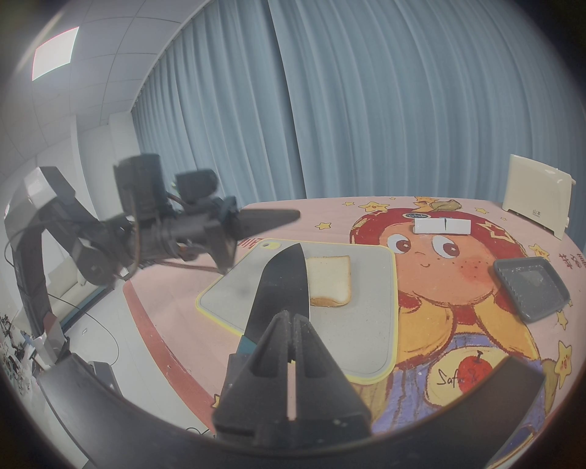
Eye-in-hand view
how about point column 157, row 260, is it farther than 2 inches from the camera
yes
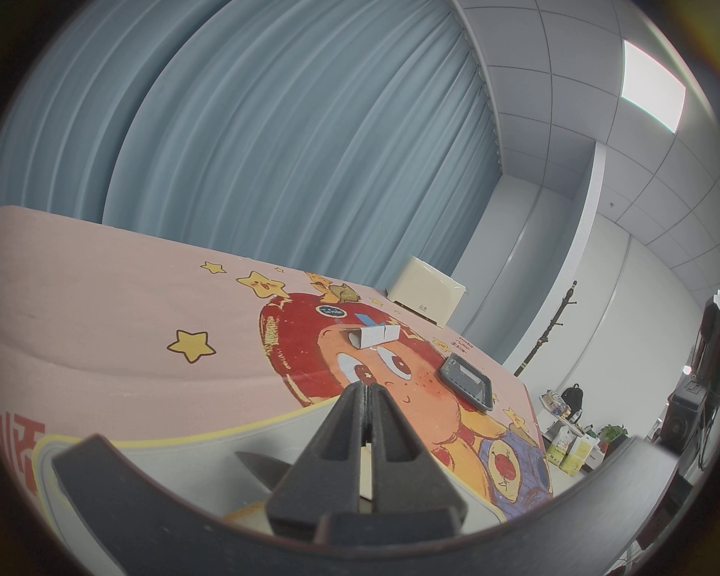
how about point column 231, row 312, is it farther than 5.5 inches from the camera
yes
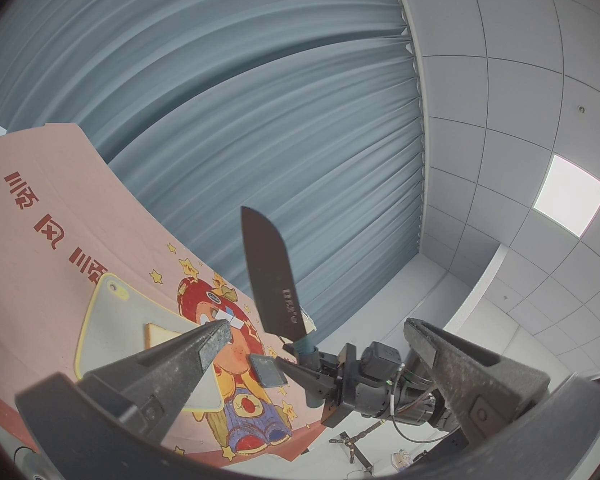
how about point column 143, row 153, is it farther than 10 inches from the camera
yes
